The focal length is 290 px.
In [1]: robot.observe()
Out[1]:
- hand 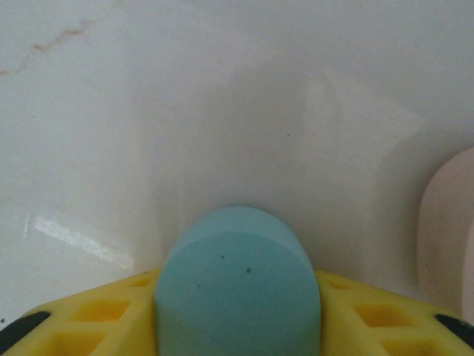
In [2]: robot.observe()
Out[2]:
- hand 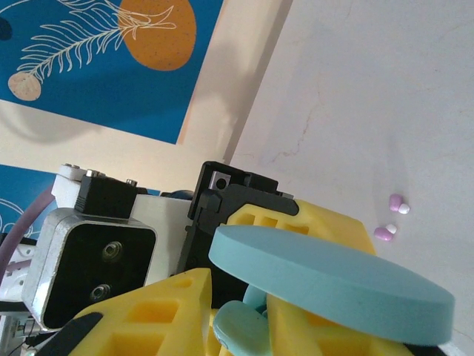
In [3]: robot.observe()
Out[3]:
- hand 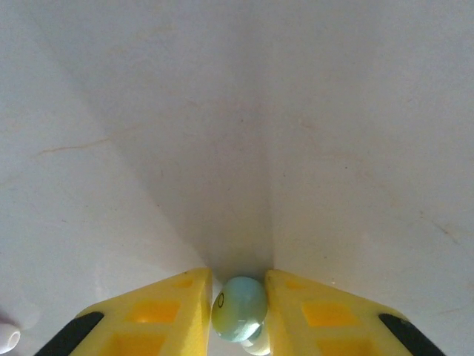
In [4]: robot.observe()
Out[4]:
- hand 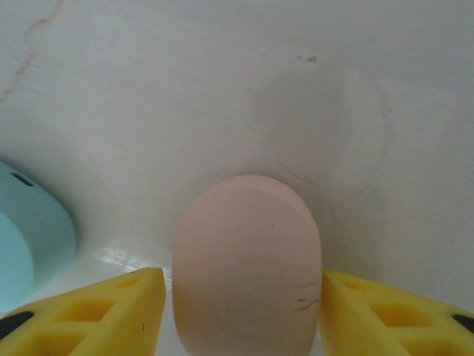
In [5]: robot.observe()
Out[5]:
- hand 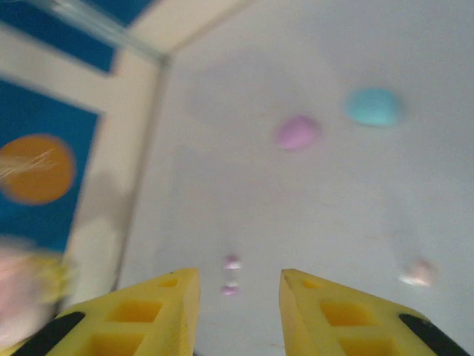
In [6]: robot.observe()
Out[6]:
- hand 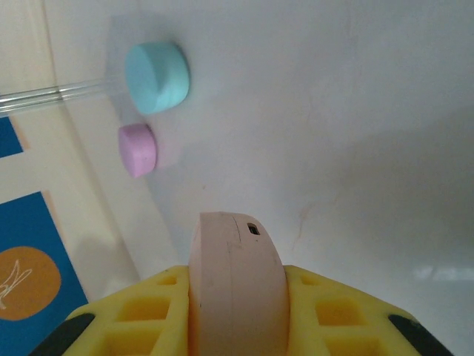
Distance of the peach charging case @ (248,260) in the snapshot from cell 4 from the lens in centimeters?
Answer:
7.2
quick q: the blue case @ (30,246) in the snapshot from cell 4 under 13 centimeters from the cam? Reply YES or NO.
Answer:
YES
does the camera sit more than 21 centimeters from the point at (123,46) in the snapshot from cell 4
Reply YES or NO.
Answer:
NO
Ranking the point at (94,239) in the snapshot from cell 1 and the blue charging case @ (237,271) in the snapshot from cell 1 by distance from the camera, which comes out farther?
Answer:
point at (94,239) in the snapshot from cell 1
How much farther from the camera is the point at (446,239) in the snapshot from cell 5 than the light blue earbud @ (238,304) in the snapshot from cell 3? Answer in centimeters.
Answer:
19.0
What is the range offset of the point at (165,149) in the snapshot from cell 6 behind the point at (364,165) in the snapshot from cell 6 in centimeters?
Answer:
15.6
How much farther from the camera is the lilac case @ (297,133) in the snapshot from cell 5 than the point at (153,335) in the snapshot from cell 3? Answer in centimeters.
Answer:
34.8
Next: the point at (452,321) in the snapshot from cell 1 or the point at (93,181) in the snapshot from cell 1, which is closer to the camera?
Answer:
point at (452,321) in the snapshot from cell 1
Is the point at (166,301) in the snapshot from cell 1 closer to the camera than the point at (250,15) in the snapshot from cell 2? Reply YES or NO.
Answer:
YES
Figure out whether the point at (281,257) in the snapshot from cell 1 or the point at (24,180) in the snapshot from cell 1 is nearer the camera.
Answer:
point at (281,257) in the snapshot from cell 1
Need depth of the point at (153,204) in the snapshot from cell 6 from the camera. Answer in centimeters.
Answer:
36.1
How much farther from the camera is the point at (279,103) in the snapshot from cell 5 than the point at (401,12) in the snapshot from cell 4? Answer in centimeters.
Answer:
40.0
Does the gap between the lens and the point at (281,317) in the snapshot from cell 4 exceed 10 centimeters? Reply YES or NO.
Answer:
NO
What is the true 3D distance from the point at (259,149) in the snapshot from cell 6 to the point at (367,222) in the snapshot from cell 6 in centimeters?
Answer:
6.2
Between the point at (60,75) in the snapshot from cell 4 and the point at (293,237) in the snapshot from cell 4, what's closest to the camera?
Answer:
point at (293,237) in the snapshot from cell 4
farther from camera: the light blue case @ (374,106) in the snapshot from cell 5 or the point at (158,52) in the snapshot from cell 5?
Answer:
point at (158,52) in the snapshot from cell 5
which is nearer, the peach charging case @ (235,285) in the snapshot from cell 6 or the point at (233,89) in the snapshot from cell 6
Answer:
peach charging case @ (235,285) in the snapshot from cell 6
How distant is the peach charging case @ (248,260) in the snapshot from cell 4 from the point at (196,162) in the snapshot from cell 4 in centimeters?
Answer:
3.8
